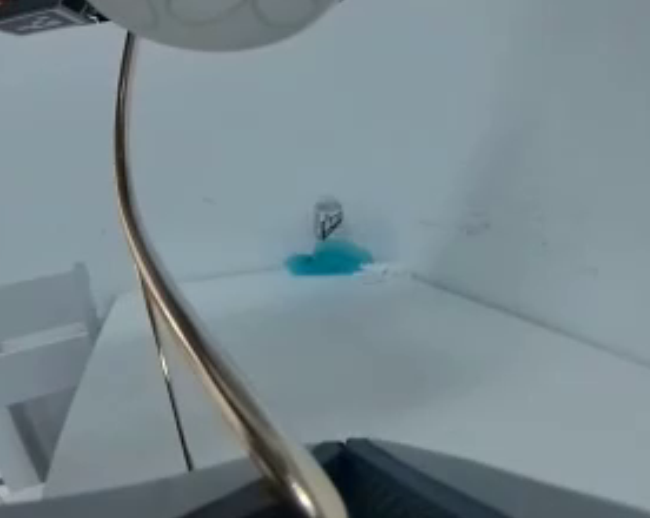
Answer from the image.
> What's the camera's distance to the spot at pixel x=401, y=95?
By my estimate, the spot at pixel x=401, y=95 is 71.0 centimeters from the camera.
> Estimate the camera's range to the spot at pixel x=491, y=236.
The estimated depth of the spot at pixel x=491, y=236 from the camera is 54.5 centimeters.
> If I'm looking through this camera, how far away is the spot at pixel x=100, y=168?
The scene depth at the spot at pixel x=100, y=168 is 66.3 centimeters.
> 90 centimeters: is the spot at pixel x=554, y=264 farther than that from the camera?
no
> Compute the depth of the spot at pixel x=615, y=231 in camera coordinates.
From the lens, the spot at pixel x=615, y=231 is about 35.7 centimeters away.
> Need depth of the spot at pixel x=589, y=354 from the camera.
In camera coordinates, the spot at pixel x=589, y=354 has a depth of 35.7 centimeters.
> So how far away from us is the spot at pixel x=637, y=326 in this picture?
The camera's distance to the spot at pixel x=637, y=326 comes out to 33.8 centimeters.
